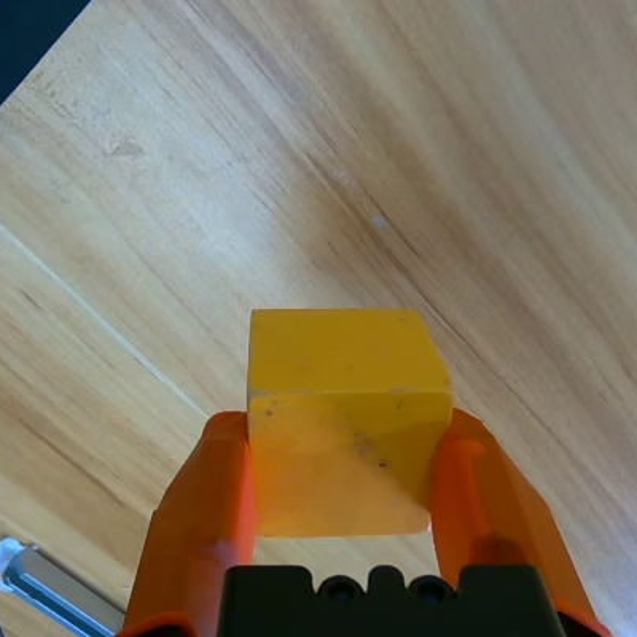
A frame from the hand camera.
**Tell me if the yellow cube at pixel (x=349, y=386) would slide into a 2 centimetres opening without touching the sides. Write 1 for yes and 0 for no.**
0

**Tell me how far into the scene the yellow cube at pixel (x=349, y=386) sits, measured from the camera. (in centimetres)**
12.6

